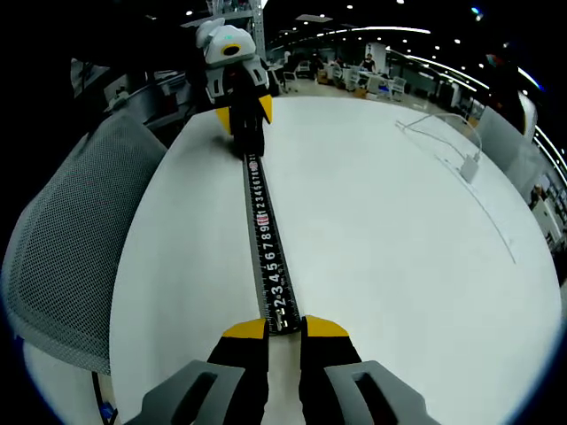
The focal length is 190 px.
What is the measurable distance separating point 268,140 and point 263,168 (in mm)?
90

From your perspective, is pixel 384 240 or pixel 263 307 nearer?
pixel 263 307

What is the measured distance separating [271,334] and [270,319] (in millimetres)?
11

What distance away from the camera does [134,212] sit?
0.240 metres

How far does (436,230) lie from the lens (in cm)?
17.4

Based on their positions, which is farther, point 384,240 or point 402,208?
point 402,208

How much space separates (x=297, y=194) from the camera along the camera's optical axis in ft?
0.688

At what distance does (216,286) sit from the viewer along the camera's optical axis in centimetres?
14.4

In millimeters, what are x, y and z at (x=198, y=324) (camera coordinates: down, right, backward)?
(78, -68, -123)

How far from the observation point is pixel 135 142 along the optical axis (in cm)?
25.5

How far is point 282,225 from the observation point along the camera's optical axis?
18.3 centimetres

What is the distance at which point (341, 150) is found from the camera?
275 millimetres

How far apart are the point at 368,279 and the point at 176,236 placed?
19.2cm

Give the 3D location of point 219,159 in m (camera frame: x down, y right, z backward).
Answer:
(-0.104, -0.101, -0.268)

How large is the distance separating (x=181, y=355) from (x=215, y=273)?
80mm

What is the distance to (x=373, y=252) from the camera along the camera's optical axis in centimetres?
16.1

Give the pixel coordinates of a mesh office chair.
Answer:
[66, 258]

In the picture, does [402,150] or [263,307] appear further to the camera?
[402,150]
